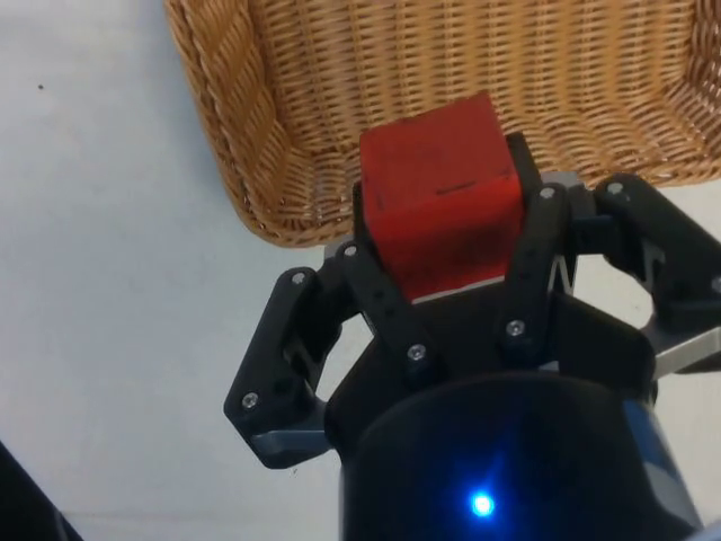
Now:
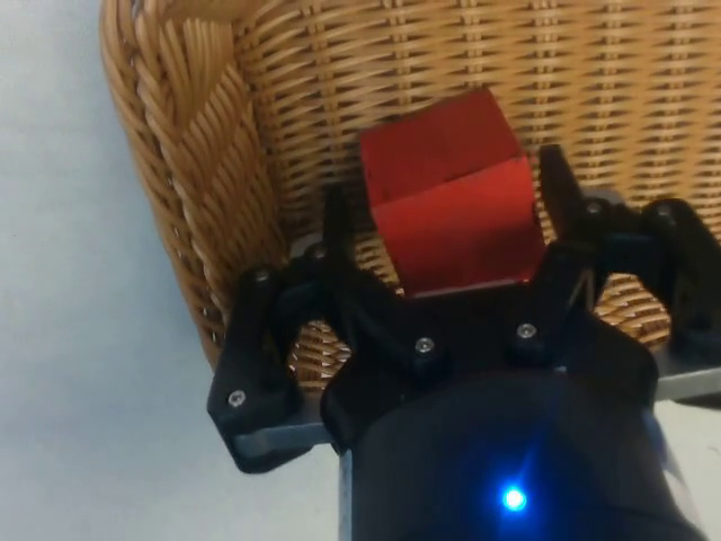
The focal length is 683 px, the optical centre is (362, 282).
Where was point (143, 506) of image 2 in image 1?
[182, 345]
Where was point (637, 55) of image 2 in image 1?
out of view
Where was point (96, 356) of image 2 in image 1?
[145, 209]
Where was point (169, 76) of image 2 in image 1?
out of view
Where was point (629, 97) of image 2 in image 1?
out of view
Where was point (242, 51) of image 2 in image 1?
out of view
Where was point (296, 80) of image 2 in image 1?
out of view
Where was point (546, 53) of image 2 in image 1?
out of view
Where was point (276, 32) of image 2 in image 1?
out of view
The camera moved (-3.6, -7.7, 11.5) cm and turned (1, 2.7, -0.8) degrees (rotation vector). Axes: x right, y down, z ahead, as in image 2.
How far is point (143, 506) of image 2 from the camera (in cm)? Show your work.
Same point in image 1: (182, 345)
Lens distortion: small
Corrected for the turn = (182, 345) rotated by (-1, -2.7, 0.8) degrees = (146, 355)
Shift in y = 355 - 506 = -151 px
Pixels from centre = 355 - 282 = 73 px
Depth = (focal length * move down - pixels from centre * move ahead) / shift = (683 * (-7.7) - 73 * 11.5) / (-151) = (-5259.1 - 839.5) / (-151) = -6098.6 / (-151) = 40.4 cm
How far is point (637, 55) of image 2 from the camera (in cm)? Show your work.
Same point in image 1: out of view, so can't triangulate
Depth ~ 24.5 cm
